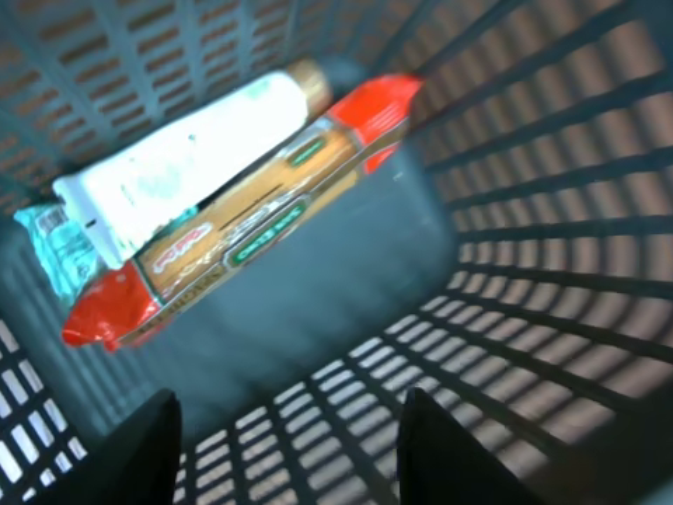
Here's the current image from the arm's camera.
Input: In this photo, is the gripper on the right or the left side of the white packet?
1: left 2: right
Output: 2
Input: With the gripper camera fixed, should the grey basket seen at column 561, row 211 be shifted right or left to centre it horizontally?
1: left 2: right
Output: 1
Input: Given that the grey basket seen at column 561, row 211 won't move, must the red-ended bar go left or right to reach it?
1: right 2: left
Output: 1
